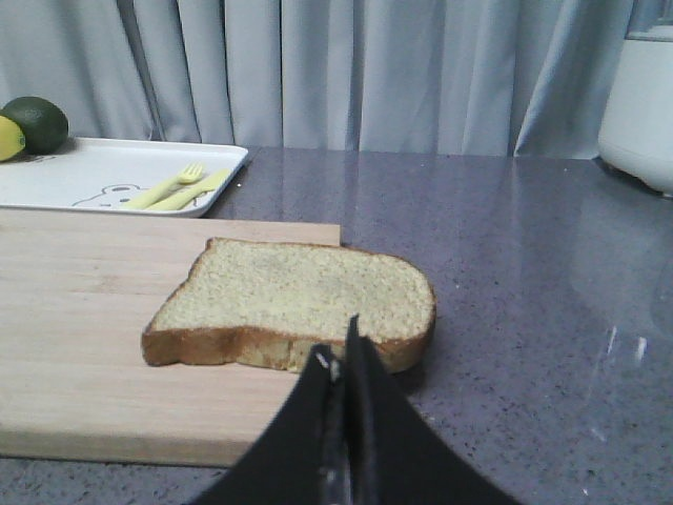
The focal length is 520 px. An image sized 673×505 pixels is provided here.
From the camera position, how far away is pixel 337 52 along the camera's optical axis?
2.378 ft

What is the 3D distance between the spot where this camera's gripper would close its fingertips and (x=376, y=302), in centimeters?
16.7

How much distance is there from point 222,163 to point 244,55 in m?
0.17

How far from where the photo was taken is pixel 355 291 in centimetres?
29.0

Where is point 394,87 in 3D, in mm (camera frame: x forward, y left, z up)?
(739, -88, 217)

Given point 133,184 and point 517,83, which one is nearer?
point 133,184

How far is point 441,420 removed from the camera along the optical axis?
0.808 ft

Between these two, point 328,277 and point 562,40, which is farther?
point 562,40

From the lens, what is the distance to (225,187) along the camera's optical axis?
575 millimetres

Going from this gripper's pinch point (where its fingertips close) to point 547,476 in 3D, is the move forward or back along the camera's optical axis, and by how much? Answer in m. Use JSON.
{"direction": "forward", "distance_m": 0.100}

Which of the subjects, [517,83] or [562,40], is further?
[517,83]

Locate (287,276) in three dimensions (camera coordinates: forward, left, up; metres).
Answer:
(0.305, 0.027, -0.021)

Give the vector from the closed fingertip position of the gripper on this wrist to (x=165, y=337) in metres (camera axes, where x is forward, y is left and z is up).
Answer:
(0.128, 0.082, -0.014)

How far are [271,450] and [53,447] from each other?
7.17 inches

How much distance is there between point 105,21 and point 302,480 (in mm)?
767

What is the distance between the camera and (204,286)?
289mm

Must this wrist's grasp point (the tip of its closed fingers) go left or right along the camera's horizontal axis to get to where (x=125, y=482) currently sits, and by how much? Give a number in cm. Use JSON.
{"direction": "left", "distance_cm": 8.5}

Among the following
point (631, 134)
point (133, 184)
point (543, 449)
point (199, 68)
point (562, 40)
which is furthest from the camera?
point (199, 68)

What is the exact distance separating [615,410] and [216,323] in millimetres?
200

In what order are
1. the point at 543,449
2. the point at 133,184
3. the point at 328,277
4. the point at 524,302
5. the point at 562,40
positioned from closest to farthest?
the point at 543,449
the point at 328,277
the point at 524,302
the point at 133,184
the point at 562,40

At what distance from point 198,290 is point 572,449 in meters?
0.20

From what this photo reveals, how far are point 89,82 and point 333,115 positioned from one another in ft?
1.16

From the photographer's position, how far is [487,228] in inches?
19.24

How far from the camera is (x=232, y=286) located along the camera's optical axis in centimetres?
29.0

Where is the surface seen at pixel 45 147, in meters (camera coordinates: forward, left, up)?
(0.645, 0.355, 0.114)

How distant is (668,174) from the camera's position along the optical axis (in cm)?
56.3

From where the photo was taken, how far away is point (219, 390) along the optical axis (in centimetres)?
23.5
